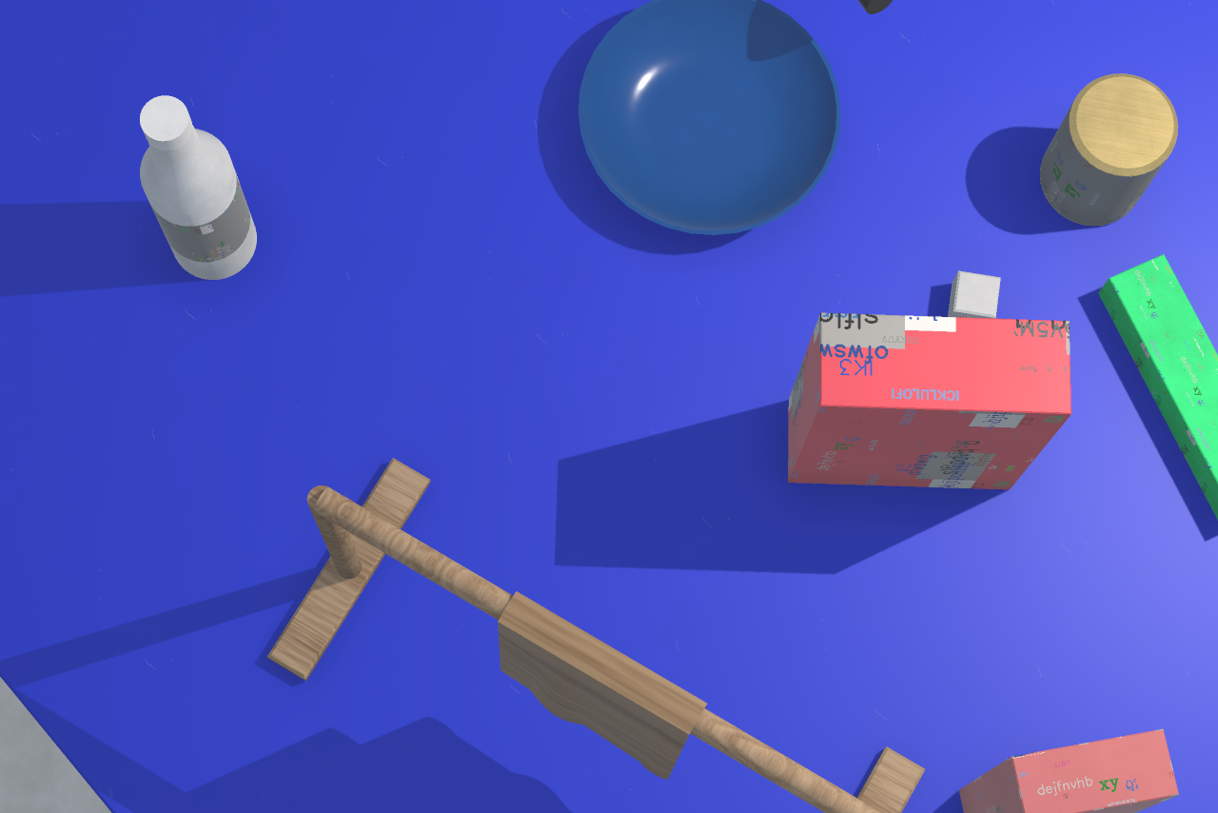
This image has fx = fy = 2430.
- What's the range from the camera to the cube at (973, 295), in feet? A rough figure will do.
= 6
- What's the range from the camera to the box at (927, 400), in feet? A rough figure will do.
= 5
- What's the range from the camera to the bowl at (709, 113), in feet? A rough figure will do.
= 6
- What's the range from the camera to the bottle at (194, 192), in feet? A rough figure will do.
= 5
- What's the range from the camera to the point at (313, 298), in feet? A rough figure will do.
= 6
- What's the range from the camera to the point at (945, 365), in feet? A rough figure will do.
= 5
- Compute the depth of the point at (167, 631) in camera coordinates. Use feet. A rough figure will do.
= 5
